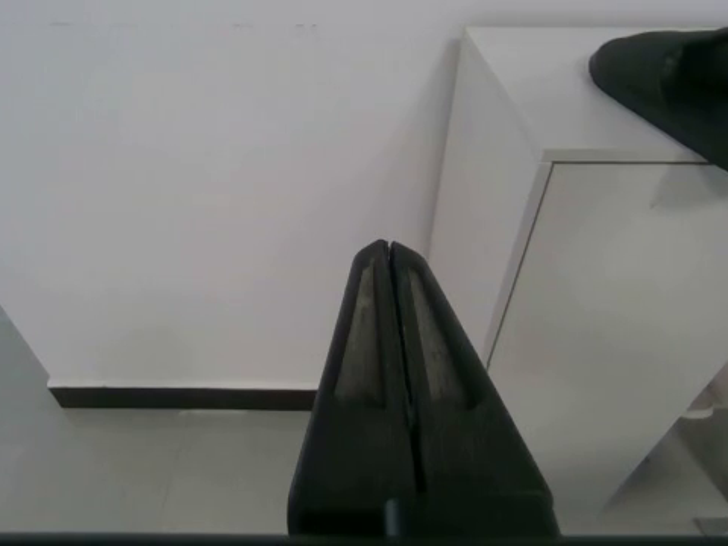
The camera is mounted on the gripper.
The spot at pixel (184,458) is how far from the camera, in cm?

The depth is 105 centimeters.

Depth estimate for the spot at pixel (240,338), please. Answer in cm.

It's about 98 centimeters away.

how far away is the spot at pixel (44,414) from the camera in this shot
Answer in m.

It's 1.10 meters away.

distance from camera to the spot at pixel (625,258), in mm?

I'd estimate 423 millimeters.

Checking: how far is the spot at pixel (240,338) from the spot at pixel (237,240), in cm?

It's about 26 centimeters.

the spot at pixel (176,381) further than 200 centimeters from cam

no

